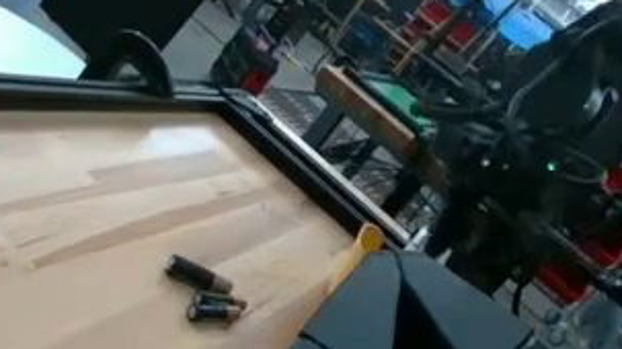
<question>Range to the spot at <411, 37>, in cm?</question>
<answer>Somewhere near 430.8 cm.</answer>
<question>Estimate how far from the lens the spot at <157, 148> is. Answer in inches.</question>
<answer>Close to 24.7 in.</answer>
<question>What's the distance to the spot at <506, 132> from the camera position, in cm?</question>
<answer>That's 53.9 cm.</answer>
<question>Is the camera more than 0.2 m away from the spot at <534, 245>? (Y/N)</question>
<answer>Y</answer>
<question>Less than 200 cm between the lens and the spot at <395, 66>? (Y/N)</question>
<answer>N</answer>
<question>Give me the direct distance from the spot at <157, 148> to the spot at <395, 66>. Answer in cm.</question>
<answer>The distance is about 368.3 cm.</answer>
